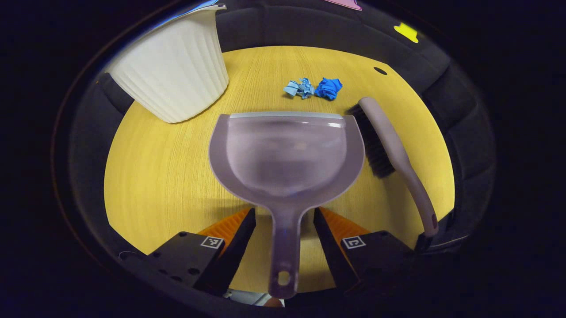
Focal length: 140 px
The scene depth at the spot at (x=344, y=156) is 181 millimeters.
Between the spot at (x=194, y=148) and the spot at (x=258, y=254), the one lying at greater depth is the spot at (x=194, y=148).
The distance between the lens and the spot at (x=292, y=166) is 187 millimeters.
By my estimate, the spot at (x=289, y=162) is 189 millimeters from the camera.
The distance separating the spot at (x=258, y=254) and the spot at (x=292, y=166) is roughly 151 millimeters.
